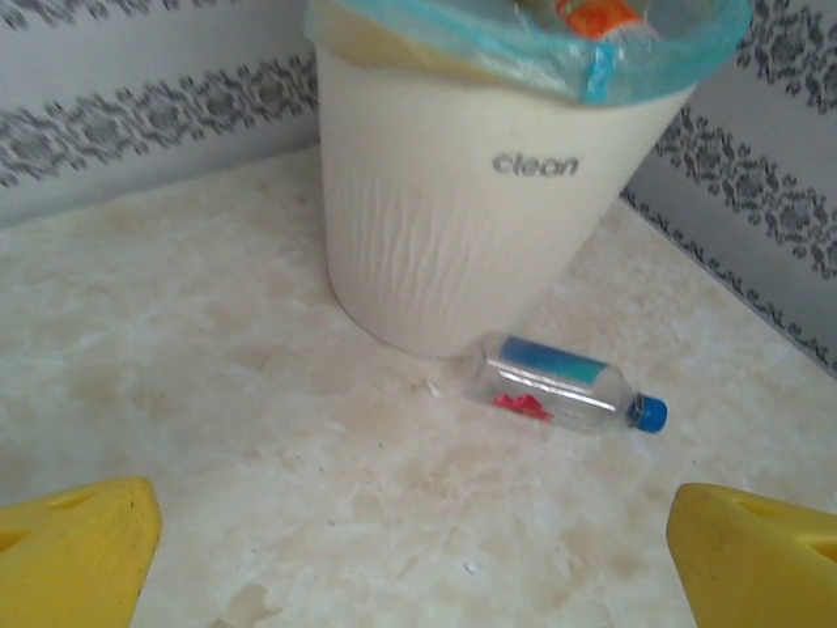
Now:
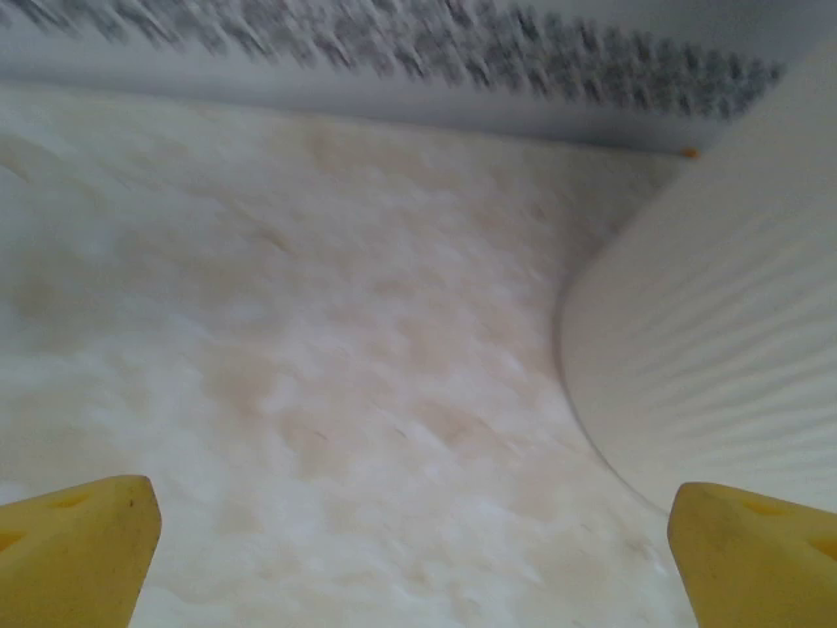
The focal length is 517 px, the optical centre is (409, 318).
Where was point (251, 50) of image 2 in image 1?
[35, 173]
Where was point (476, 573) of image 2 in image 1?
[297, 439]
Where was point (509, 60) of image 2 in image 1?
[233, 106]
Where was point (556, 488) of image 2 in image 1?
[348, 370]
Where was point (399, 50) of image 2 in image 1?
[143, 131]
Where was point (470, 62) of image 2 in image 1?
[201, 119]
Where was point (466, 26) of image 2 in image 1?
[183, 99]
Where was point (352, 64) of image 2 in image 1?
[114, 154]
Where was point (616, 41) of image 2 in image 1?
[300, 63]
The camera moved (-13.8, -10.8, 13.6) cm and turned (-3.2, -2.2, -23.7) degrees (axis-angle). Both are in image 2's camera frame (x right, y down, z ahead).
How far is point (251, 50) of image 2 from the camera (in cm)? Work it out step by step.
Match in image 1: (35, 173)
Lens distortion: small
Corrected for the turn = (35, 173) rotated by (3.2, 2.2, 23.7) degrees = (150, 11)
Disparity in x = 150 − 251 = -101 px
Pixels from centre = 150 − 409 = -259 px
Depth = (focal length × move right − pixels from centre × move ahead) ÷ disparity = (517 × (-13.8) − (-259) × 13.6) ÷ (-101) = (-7134.6 − (-3522.4)) ÷ (-101) = -3612.2 ÷ (-101) = 35.8 cm
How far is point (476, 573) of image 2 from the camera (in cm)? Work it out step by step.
Match in image 1: (297, 439)
Lens distortion: small
Corrected for the turn = (297, 439) rotated by (3.2, 2.2, 23.7) degrees = (285, 359)
Disparity in y = 359 − 573 = -214 px
Pixels from centre = 359 − 318 = 41 px
Depth = (focal length × move down − pixels from centre × move ahead) ÷ disparity = (517 × (-10.8) − 41 × 13.6) ÷ (-214) = (-5583.6 − 557.6) ÷ (-214) = -6141.2 ÷ (-214) = 28.7 cm
